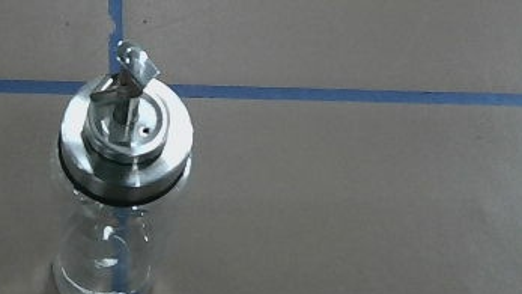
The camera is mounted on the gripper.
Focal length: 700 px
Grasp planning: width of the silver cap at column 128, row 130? roughly 5.2 centimeters
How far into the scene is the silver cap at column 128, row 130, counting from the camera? roughly 26.3 centimeters
